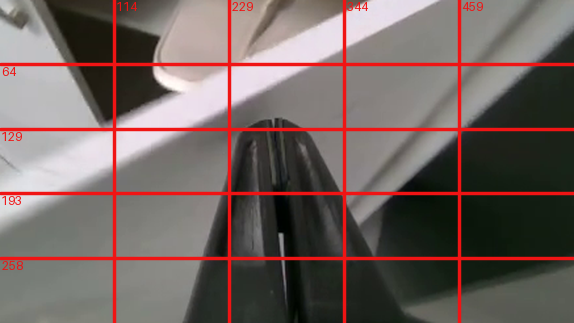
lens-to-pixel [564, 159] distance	0.44 m
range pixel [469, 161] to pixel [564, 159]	0.21 m
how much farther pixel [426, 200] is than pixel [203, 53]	0.44 m
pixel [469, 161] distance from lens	0.65 m
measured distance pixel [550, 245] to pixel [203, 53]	0.37 m
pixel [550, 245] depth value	0.43 m
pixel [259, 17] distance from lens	0.35 m
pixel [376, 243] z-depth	0.96 m
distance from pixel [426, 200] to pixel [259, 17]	0.53 m
